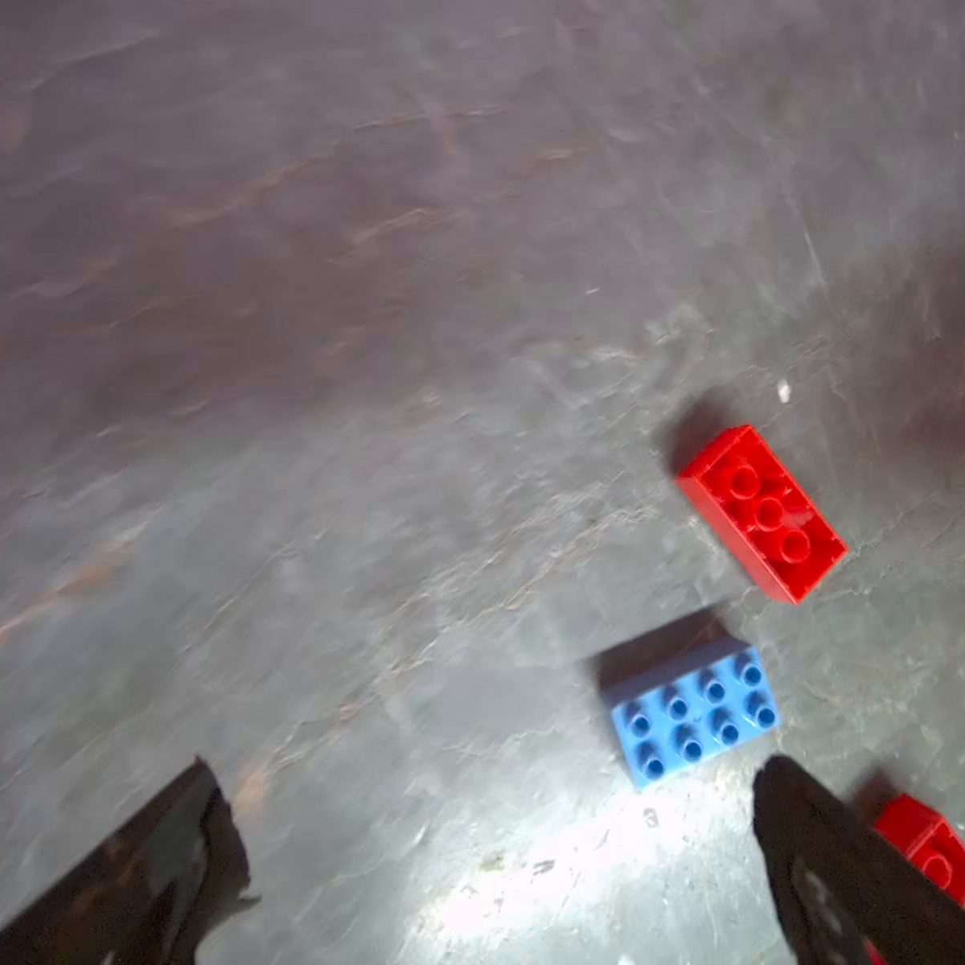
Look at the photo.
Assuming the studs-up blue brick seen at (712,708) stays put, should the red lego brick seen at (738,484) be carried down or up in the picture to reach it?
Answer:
down
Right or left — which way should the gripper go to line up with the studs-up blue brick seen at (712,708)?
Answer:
right
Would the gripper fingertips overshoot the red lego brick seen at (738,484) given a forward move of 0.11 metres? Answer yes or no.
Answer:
no
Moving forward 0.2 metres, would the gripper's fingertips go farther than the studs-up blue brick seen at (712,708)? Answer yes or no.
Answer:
yes
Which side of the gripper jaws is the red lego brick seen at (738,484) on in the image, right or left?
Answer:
right
